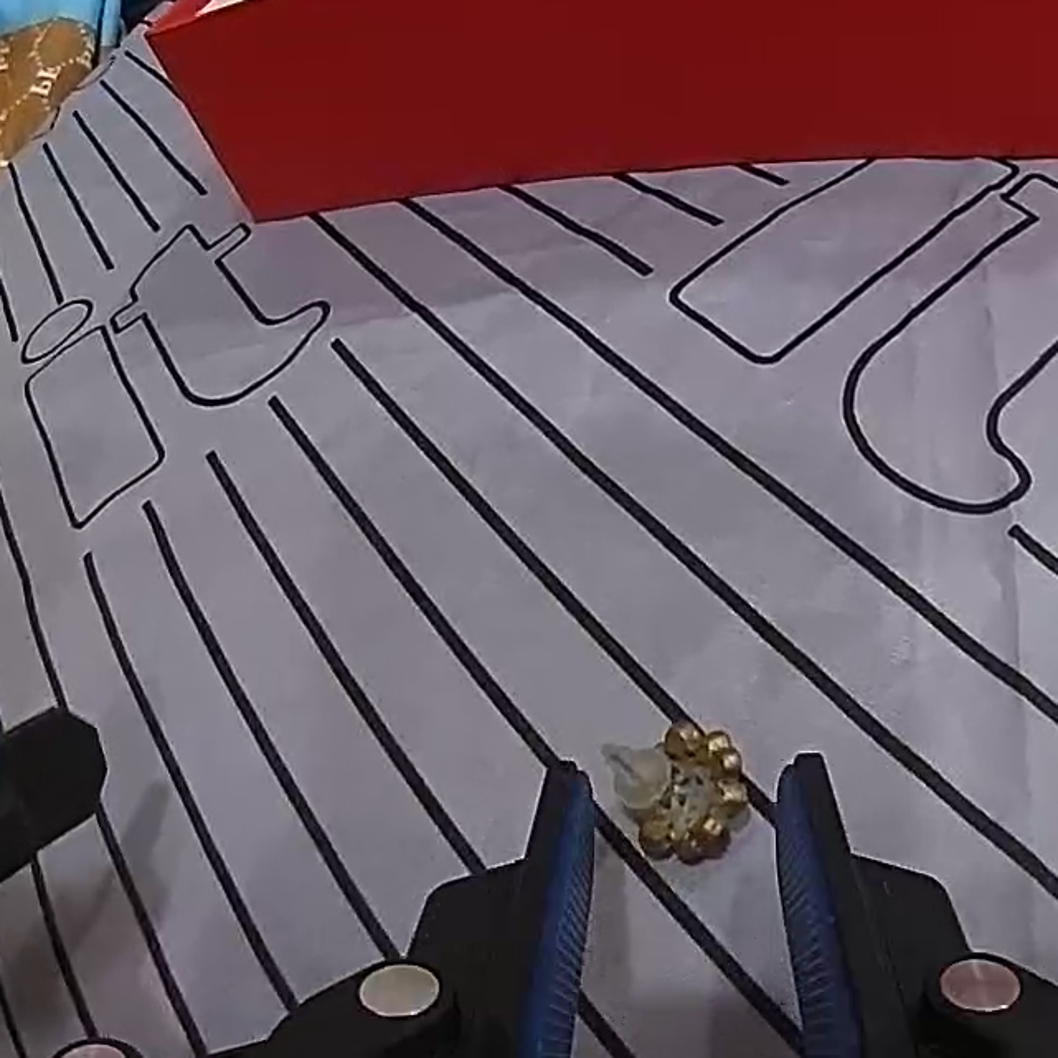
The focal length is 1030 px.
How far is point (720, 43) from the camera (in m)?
0.189
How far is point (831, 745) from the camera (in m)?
0.141
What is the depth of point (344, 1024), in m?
0.070
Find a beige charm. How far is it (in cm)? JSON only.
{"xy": [689, 793], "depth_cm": 13.7}
